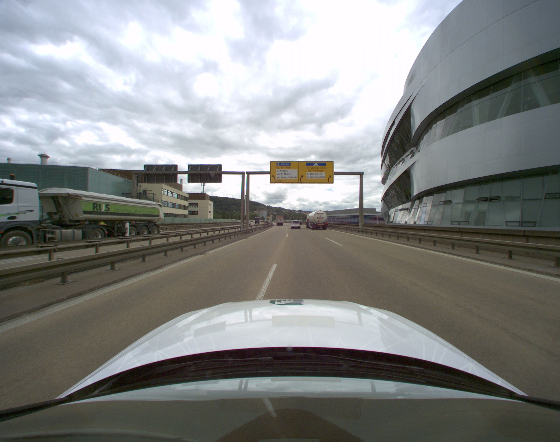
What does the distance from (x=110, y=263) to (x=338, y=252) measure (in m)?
8.91

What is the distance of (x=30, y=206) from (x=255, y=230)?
2407 centimetres

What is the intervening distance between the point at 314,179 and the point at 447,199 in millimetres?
26881

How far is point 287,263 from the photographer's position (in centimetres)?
758

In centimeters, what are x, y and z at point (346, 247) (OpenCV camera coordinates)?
(348, 153, 1163)

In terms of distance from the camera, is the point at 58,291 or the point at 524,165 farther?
the point at 524,165

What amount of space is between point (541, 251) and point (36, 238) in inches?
782

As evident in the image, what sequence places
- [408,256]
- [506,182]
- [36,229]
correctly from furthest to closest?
1. [506,182]
2. [36,229]
3. [408,256]

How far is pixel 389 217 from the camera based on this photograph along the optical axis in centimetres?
7673

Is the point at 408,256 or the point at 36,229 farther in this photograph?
the point at 36,229

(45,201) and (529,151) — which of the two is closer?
(45,201)

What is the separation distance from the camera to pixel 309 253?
9.63 meters

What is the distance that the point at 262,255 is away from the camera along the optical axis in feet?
30.7

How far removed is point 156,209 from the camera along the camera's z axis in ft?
62.2

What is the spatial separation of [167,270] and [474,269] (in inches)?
367

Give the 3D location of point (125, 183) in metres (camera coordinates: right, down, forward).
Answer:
(-49.62, -11.27, 65.50)

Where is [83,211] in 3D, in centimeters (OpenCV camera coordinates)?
(-1280, -50, 1337)

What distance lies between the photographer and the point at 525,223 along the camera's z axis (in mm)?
27395

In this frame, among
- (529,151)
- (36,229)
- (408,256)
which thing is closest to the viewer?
(408,256)

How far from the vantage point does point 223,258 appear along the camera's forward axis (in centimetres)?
868

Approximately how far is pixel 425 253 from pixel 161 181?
30000mm

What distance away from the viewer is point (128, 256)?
6.59m

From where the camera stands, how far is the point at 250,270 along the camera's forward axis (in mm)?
6557
